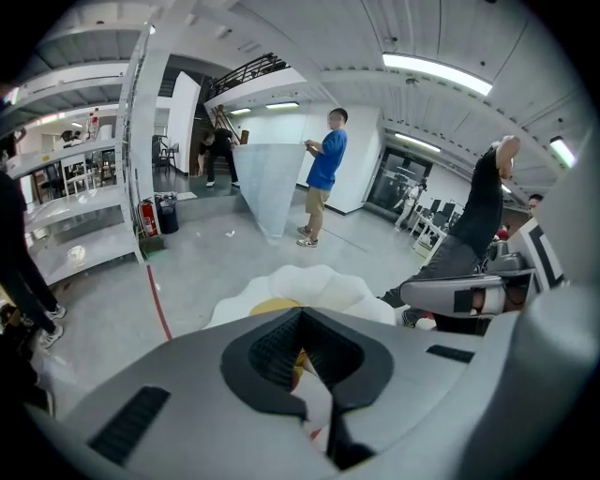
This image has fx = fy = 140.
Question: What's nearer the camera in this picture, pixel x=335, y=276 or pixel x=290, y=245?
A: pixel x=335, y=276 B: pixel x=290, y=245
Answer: A

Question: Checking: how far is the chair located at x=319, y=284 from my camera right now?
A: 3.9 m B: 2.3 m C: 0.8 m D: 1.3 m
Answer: C

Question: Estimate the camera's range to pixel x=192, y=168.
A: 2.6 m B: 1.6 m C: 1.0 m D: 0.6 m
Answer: A

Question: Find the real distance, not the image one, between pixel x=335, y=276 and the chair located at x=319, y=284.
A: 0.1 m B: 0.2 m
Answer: A

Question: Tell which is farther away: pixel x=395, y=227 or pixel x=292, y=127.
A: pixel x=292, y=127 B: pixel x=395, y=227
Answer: B

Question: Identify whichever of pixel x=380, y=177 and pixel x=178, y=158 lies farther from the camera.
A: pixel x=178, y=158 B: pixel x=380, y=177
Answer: B

